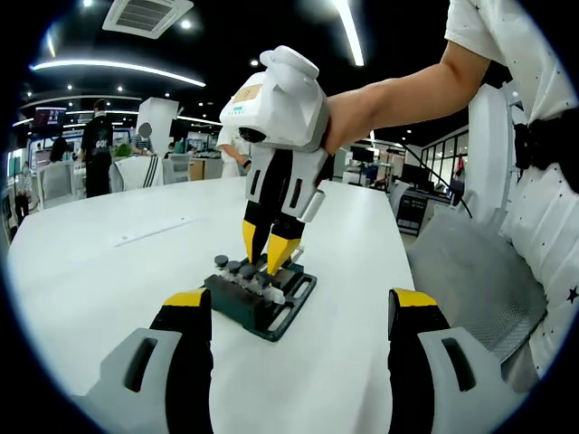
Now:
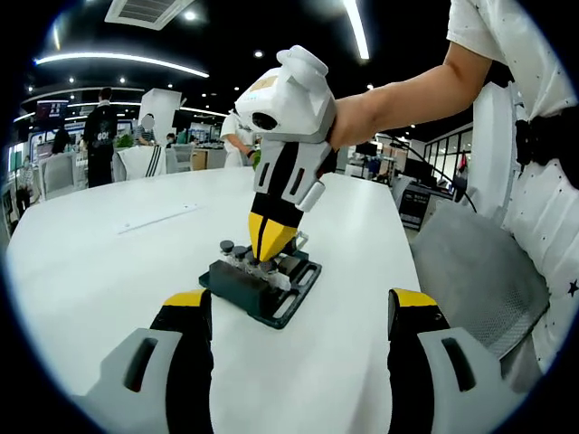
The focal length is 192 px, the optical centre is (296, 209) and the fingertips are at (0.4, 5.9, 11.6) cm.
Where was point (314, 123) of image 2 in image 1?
[305, 134]
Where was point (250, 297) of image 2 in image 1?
[244, 312]
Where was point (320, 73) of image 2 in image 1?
[310, 78]
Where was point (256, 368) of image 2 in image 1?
[252, 381]
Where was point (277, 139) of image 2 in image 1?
[267, 146]
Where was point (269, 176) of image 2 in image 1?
[260, 184]
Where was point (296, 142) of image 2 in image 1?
[289, 150]
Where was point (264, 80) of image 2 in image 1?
[248, 88]
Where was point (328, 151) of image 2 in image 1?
[325, 159]
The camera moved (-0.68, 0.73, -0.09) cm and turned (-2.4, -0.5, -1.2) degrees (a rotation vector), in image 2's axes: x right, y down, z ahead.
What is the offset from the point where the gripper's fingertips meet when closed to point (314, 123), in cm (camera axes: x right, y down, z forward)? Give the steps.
In image 1: (305, 134)
Lens distortion: small
Without the rotation = (305, 134) rotated by (2.4, 0.5, 1.2) degrees = (309, 125)
Parallax in x = 309 - 314 = -5 px, too small to triangulate
Depth ~ 14.5 cm
Right of the camera ~ 1.5 cm
Down from the camera ~ -7.1 cm
Offset = (right, down, depth) - fingertips = (1.5, -7.1, 14.5) - (0.4, 5.9, 11.6) = (1.1, -13.0, 2.9) cm
Is that point where the fingertips would close? no
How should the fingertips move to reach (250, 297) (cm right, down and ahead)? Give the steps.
In image 1: (244, 312)
Lens distortion: too large to triangulate
Depth ~ 19.0 cm
Right of the camera ~ -5.0 cm
Down from the camera ~ 9.6 cm
Offset = (right, down, depth) - fingertips = (-5.0, 9.6, 19.0) - (0.4, 5.9, 11.6) = (-5.4, 3.7, 7.4) cm
Is that point where the fingertips would close? no
